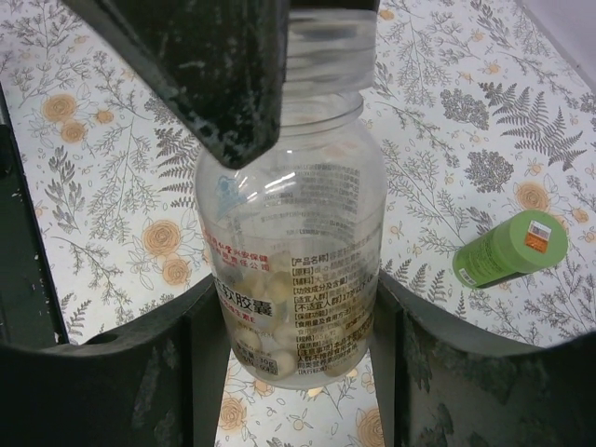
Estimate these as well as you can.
| the pill bottle @ column 528, row 244 measured width | 4.8 cm |
| the pill bottle @ column 528, row 244 actual length | 11.2 cm |
| the pill bottle @ column 528, row 244 depth estimate | 29.4 cm |
